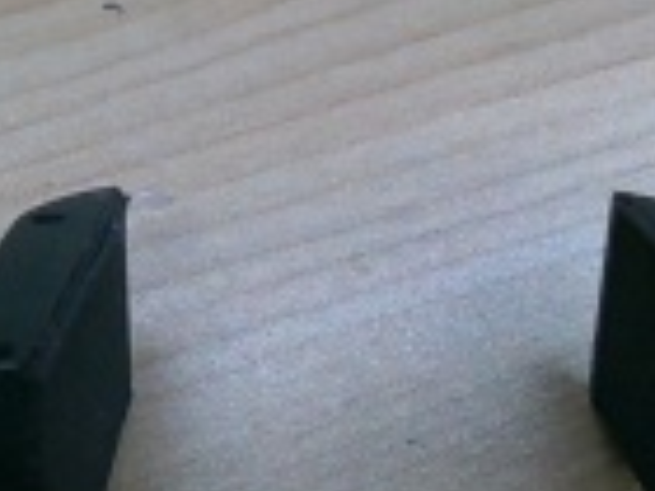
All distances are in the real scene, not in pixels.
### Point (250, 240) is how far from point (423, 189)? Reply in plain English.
The actual distance between point (423, 189) and point (250, 240) is close to 2.2 cm.

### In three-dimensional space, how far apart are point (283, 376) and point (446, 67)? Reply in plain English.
The segment joining point (283, 376) and point (446, 67) has a length of 4.7 cm.

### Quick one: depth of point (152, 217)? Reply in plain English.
Measured from the camera, point (152, 217) is 11.8 cm away.

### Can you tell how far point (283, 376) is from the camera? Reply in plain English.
Looking through the camera, point (283, 376) is about 10.9 cm away.

